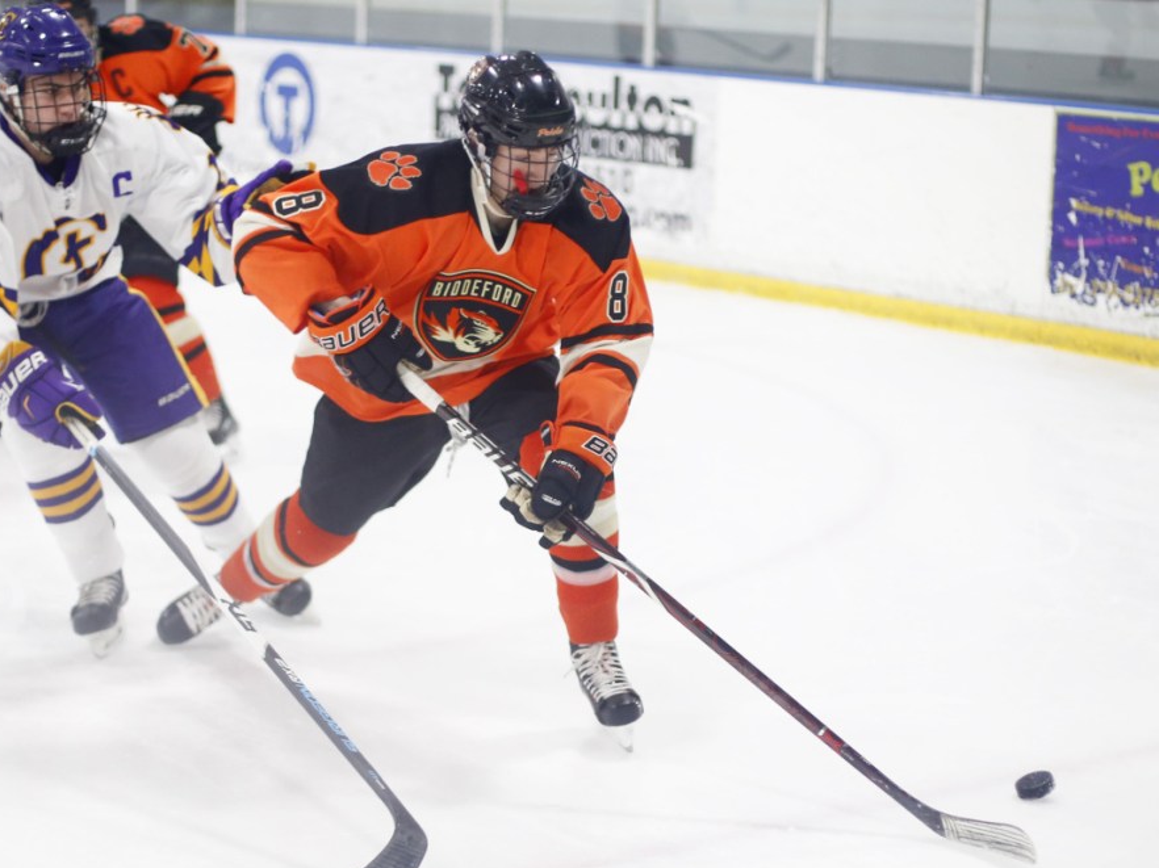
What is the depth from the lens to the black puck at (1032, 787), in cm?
482.4
